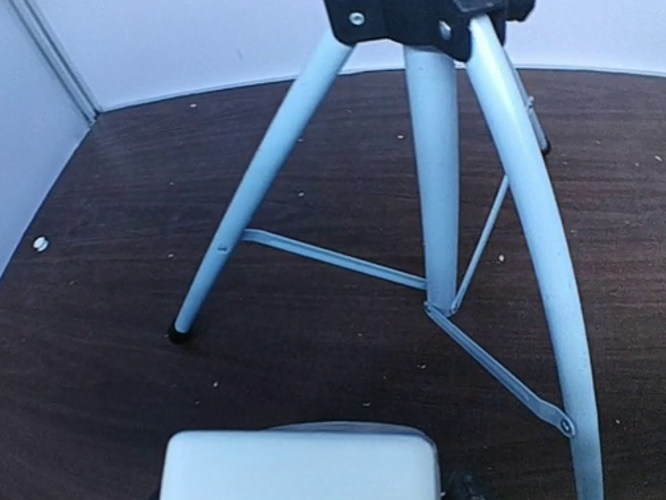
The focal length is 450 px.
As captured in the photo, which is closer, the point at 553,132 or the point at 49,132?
the point at 553,132

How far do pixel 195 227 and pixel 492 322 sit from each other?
0.299 m

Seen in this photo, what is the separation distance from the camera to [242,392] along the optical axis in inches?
12.92

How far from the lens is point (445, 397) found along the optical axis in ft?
0.969

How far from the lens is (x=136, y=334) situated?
0.380 metres

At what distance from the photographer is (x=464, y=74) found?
507 millimetres

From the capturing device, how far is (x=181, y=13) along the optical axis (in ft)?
1.750

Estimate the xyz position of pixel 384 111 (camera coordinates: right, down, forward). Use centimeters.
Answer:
(5.9, -15.7, 49.2)

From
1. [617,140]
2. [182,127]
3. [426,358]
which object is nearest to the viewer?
[426,358]

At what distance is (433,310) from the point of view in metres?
0.285

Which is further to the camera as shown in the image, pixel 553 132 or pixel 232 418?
pixel 553 132

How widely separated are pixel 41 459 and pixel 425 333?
359 mm

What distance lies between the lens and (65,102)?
63.6 centimetres

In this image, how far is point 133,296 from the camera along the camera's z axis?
1.336ft

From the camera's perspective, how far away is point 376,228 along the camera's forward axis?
395 millimetres

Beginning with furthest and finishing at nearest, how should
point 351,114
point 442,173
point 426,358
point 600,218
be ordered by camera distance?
point 351,114 → point 600,218 → point 426,358 → point 442,173

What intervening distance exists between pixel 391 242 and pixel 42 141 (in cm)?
57.6

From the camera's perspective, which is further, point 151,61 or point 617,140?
point 151,61

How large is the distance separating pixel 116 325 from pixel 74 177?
0.295 metres

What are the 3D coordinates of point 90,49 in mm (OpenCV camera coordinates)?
(-382, -322, 590)

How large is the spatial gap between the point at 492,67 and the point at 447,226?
0.110 metres

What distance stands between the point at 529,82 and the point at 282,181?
0.317m

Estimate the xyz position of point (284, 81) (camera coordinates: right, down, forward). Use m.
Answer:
(-0.065, -0.229, 0.576)
